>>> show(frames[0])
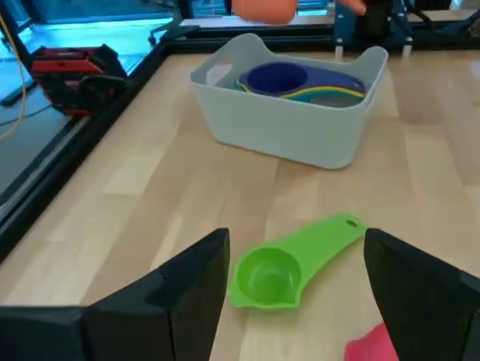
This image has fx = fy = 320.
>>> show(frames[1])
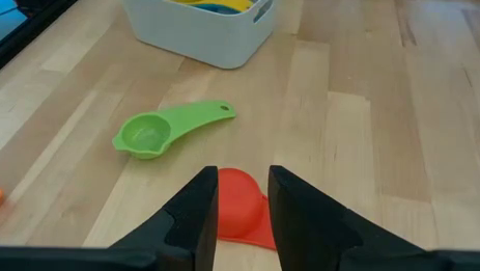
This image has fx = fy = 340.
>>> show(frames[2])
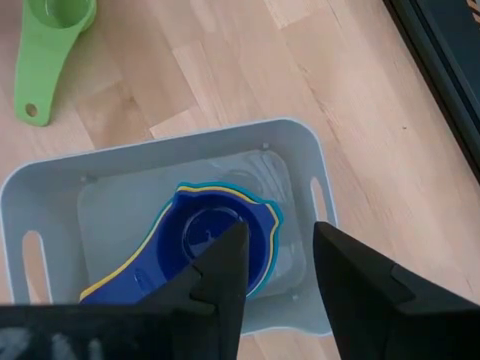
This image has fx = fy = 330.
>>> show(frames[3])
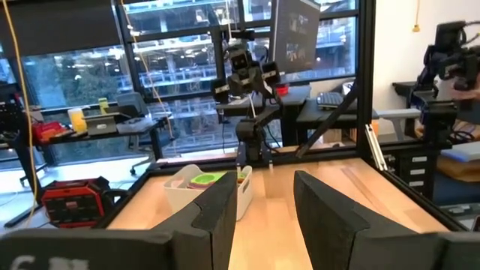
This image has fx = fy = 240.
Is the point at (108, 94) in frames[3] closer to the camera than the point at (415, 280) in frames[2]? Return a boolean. False
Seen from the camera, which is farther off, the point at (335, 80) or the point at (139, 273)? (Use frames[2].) The point at (335, 80)
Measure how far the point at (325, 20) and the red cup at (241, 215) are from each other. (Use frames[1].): 35.9 cm
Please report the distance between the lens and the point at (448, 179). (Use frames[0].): 31.0 cm
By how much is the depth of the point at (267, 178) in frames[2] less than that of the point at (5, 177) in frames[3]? 301.5 cm
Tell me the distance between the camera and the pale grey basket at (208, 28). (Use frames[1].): 38.6 cm
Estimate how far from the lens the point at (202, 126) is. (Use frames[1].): 36.3 cm
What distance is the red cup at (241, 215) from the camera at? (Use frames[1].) 27.2 cm
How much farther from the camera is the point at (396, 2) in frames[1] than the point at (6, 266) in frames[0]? 23.1 cm
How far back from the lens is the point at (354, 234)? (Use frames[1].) 6.6 cm
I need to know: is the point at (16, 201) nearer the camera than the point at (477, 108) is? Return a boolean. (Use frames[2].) True
